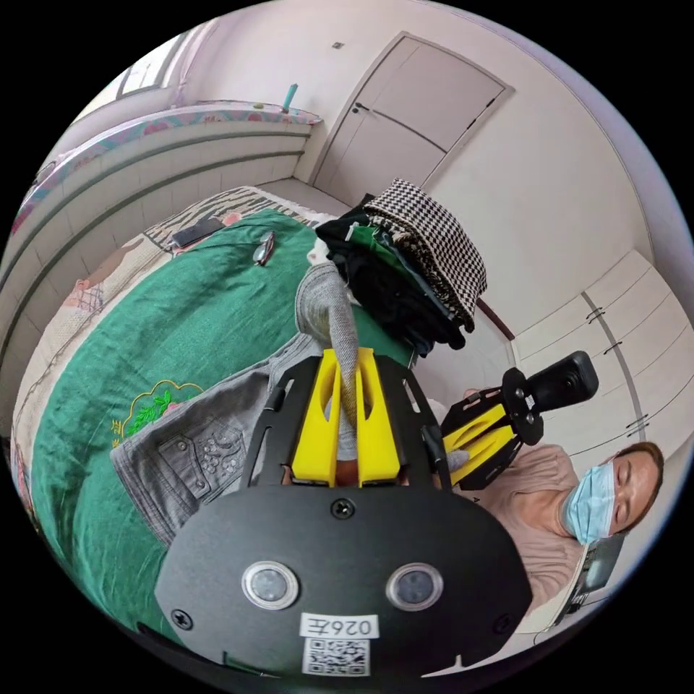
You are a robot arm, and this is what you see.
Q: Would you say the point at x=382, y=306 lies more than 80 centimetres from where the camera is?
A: no
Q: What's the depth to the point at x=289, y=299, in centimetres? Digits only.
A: 55.6
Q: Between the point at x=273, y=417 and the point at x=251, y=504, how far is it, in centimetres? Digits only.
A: 3.8
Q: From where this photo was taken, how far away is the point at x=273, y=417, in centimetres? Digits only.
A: 7.8
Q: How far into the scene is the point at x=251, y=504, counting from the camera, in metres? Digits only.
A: 0.044
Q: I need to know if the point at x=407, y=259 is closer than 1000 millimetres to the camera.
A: yes
